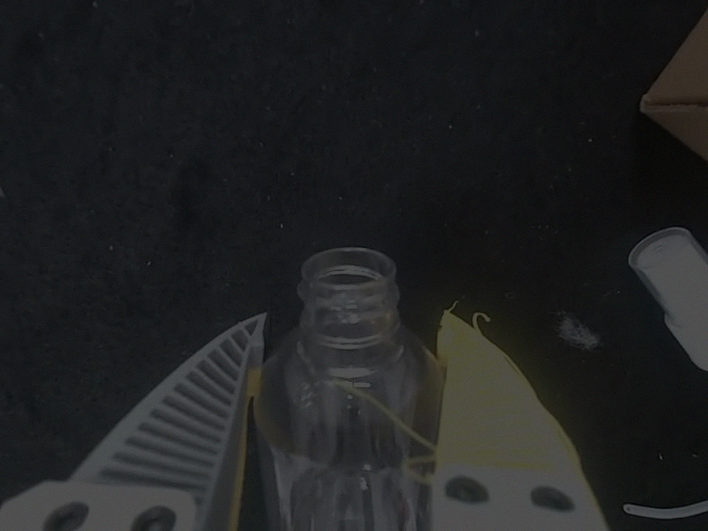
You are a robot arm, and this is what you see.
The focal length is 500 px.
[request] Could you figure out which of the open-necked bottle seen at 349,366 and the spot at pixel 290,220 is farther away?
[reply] spot at pixel 290,220
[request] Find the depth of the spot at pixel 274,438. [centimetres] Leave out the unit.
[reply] 10.9
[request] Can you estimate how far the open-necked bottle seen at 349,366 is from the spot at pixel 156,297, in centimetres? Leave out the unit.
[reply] 7.4
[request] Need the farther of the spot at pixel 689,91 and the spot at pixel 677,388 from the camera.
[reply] spot at pixel 677,388
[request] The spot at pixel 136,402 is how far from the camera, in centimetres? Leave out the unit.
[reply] 16.2
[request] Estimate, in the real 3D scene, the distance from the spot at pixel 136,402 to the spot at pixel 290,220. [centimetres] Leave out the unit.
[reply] 7.8
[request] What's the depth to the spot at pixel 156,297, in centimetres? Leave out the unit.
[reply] 15.3
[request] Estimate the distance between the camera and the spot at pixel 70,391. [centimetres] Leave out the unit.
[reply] 16.1
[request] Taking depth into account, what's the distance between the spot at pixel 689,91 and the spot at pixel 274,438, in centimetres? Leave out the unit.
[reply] 12.6
